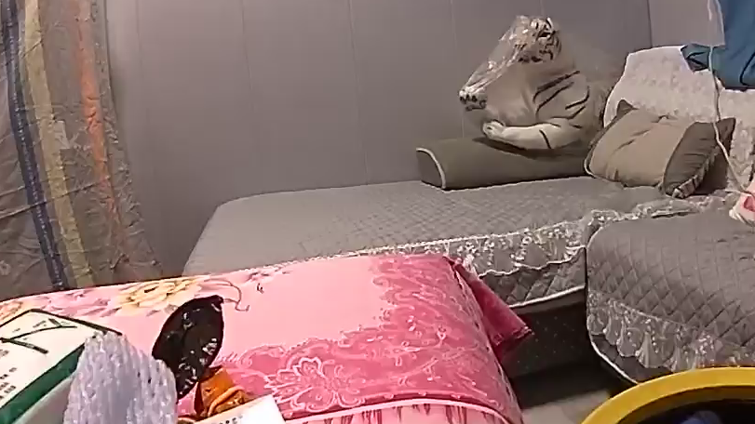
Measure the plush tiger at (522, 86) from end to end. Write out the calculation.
Physical size ≈ 45.5 cm
Endpoints: (494, 48), (569, 147)
Size in the image = √((569 − 494)² + (147 − 48)²) = 124 px
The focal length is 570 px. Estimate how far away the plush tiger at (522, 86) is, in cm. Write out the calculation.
Distance = focal length × physical size ÷ size in the image = 570 × 45.5 ÷ 124 = 209.2 cm
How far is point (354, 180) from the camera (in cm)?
217.2
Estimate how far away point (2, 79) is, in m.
1.206
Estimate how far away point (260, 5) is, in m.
1.885
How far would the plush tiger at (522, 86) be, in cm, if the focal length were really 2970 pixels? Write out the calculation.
Distance = focal length × physical size ÷ size in the image = 2970 × 45.5 ÷ 124 = 1089.8 cm
